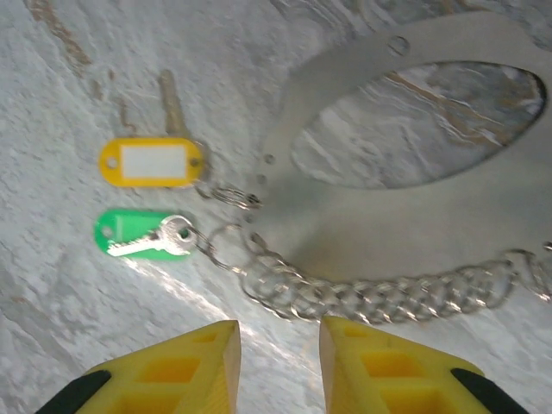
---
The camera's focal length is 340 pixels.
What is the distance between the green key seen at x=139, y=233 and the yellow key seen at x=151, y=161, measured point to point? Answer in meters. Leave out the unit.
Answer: 0.03
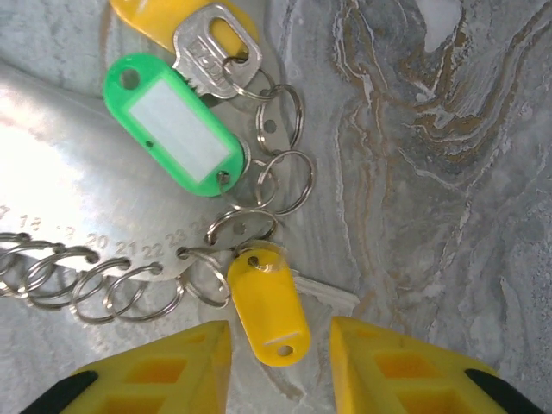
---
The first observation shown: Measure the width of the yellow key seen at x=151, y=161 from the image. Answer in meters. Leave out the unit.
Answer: 0.02
